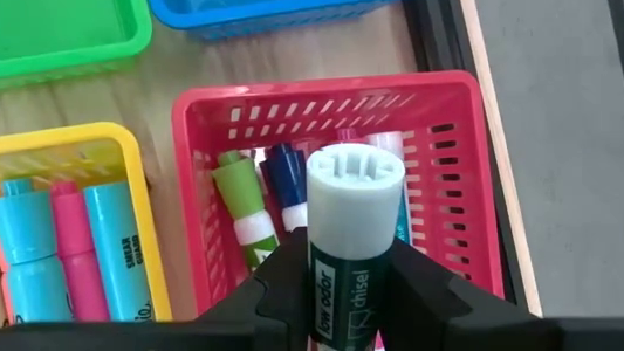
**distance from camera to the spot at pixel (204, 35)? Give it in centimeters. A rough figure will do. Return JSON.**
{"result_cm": 16}

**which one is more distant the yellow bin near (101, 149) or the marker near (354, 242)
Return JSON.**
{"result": "yellow bin"}

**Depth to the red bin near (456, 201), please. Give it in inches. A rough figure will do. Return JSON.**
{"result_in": 6}

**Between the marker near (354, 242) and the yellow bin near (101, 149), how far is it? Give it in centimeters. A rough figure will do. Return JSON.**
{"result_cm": 9}

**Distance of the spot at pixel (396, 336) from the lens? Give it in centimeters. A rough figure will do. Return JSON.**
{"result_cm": 8}

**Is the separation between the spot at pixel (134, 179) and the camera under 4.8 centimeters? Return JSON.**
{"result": false}

